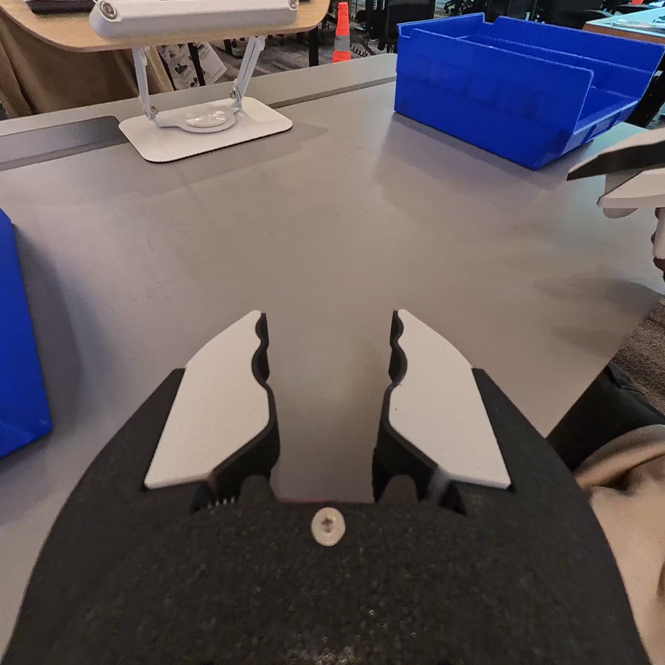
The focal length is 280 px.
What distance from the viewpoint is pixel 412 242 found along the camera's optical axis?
282 millimetres

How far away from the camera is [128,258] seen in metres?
0.260

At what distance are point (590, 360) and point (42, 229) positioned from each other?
505 mm

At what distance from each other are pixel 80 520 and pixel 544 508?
90mm

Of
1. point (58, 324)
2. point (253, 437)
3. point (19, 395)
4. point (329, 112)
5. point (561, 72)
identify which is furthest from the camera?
point (329, 112)

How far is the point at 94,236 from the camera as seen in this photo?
277 millimetres

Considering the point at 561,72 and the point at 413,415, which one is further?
the point at 561,72

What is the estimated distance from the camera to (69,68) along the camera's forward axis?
1.131 m

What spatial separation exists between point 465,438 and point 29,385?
233 mm

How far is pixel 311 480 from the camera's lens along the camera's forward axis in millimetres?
158

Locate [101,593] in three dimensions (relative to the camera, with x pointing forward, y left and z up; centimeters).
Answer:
(4.2, 3.5, -3.9)

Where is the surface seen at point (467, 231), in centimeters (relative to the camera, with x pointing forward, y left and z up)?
(29.5, -14.3, 10.7)

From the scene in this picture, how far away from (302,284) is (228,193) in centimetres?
17.5

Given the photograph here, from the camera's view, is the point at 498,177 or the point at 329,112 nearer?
the point at 498,177

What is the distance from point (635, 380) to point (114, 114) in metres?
1.629

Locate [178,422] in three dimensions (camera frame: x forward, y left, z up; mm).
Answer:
(72, 40, -23)

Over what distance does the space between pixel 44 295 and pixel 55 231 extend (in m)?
0.092

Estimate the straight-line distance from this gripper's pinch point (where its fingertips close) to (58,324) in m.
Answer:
0.222

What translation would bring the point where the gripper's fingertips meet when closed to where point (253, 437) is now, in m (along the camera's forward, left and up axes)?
(-0.075, 0.018, -0.035)

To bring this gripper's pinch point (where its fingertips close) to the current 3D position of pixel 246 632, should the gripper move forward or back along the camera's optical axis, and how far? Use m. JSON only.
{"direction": "back", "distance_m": 0.105}

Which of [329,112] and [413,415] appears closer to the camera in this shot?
[413,415]

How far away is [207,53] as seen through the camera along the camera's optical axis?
1769 mm

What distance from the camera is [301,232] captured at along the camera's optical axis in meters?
0.287

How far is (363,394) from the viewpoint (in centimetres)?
18.8

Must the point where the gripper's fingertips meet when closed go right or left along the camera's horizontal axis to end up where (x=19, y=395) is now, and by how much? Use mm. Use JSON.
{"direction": "left", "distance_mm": 166}

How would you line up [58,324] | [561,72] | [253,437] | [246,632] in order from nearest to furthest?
[246,632] → [253,437] → [58,324] → [561,72]

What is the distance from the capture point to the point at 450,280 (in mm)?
253
